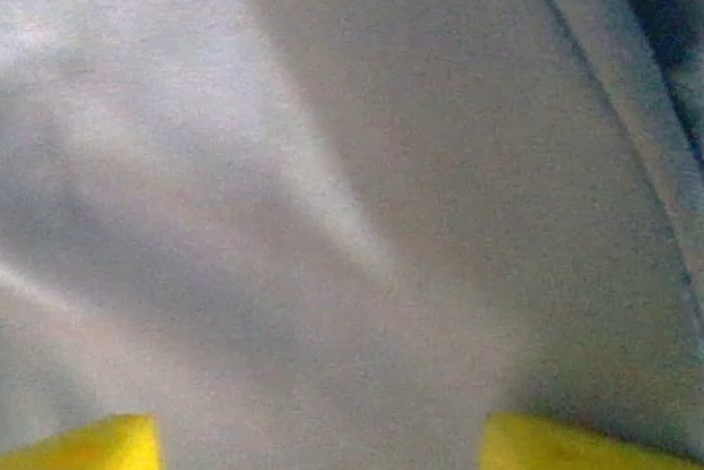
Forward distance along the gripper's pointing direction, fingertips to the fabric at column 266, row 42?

The approach-axis offset between the TCP and the fabric at column 266, row 42 is 2.6 centimetres.

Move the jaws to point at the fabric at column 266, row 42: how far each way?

Centering the claw on the fabric at column 266, row 42 means moving it 0.7 centimetres left and 4.3 centimetres up.

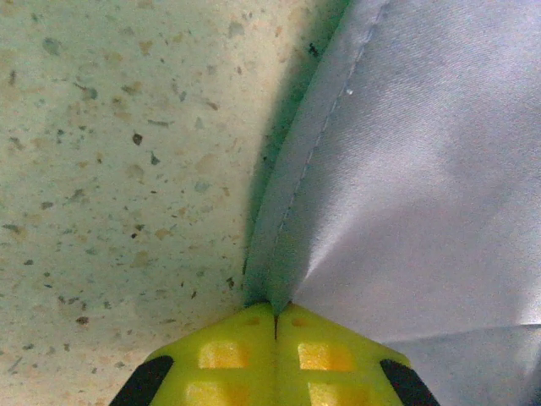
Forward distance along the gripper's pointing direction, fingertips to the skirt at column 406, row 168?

The approach-axis offset between the TCP and the skirt at column 406, row 168 is 1.2 centimetres.

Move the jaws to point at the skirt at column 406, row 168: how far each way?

Centering the claw on the skirt at column 406, row 168 means moving it 3.3 centimetres right and 4.2 centimetres up.

